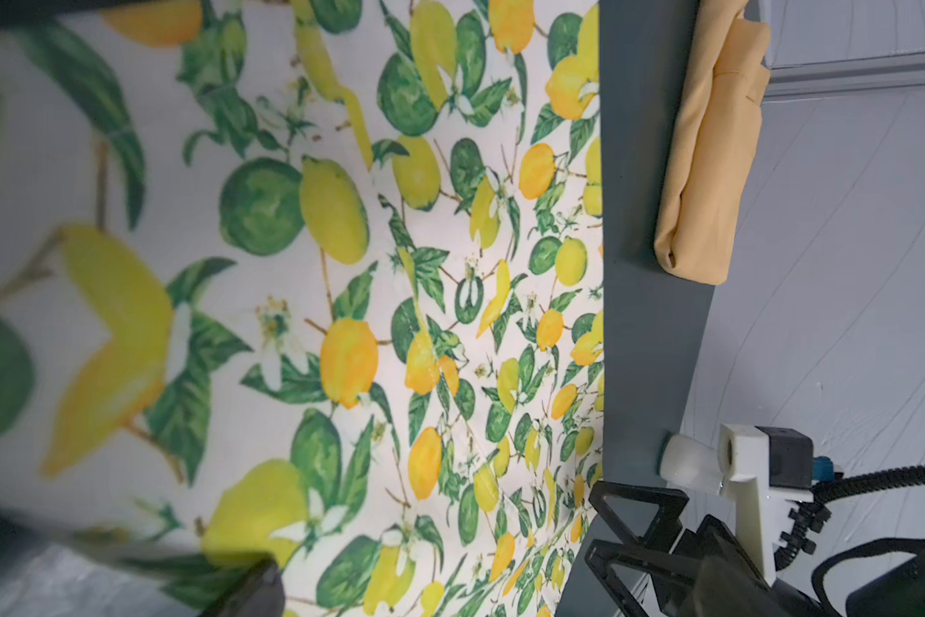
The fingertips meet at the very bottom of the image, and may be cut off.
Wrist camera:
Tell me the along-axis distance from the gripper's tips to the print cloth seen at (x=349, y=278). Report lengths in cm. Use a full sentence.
Looking down the gripper's axis, the fingertips are behind the print cloth seen at (x=349, y=278) by 4.5 centimeters.

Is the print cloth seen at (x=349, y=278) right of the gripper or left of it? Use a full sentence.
From the hand's current position, the print cloth seen at (x=349, y=278) is to the left.

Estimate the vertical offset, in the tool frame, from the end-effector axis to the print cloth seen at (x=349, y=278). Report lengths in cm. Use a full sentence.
The TCP, moving up or down in the tool frame to center on the print cloth seen at (x=349, y=278), needs to go 5.4 centimeters up.

